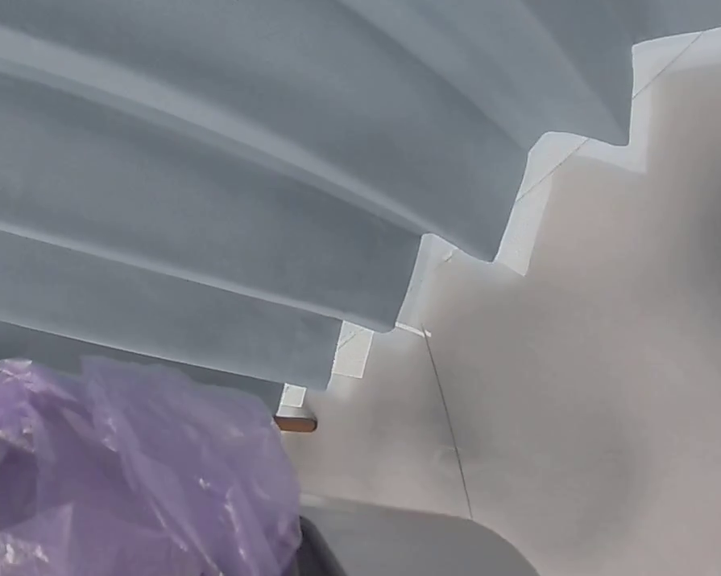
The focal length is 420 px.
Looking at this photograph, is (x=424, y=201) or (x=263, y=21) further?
(x=424, y=201)

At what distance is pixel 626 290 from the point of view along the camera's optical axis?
41.9 centimetres

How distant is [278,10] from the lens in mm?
316

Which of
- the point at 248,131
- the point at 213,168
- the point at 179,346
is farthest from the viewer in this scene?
the point at 179,346

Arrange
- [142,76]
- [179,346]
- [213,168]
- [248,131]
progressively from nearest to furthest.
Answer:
[142,76], [248,131], [213,168], [179,346]

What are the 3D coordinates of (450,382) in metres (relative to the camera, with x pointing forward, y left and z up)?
(0.558, -0.124, -0.125)

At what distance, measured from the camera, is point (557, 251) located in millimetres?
496

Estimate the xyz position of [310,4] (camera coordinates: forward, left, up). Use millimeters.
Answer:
(329, 35, 252)

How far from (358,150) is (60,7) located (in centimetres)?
28.2

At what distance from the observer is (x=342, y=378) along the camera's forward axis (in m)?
0.762

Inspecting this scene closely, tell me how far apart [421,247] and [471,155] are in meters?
0.170

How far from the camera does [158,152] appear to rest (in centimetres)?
39.0

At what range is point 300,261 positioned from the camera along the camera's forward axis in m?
0.510

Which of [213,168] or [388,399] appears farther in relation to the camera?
[388,399]

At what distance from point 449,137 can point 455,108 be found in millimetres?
35

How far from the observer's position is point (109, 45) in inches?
9.78

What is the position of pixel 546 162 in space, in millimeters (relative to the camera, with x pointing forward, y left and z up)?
(523, -244, 162)

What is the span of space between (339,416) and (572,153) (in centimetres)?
55.7

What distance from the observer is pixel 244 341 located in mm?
626

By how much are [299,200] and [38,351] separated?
47.8 cm

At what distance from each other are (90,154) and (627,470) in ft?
2.022

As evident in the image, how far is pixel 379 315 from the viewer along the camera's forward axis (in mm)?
601

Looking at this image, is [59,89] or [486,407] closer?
[59,89]
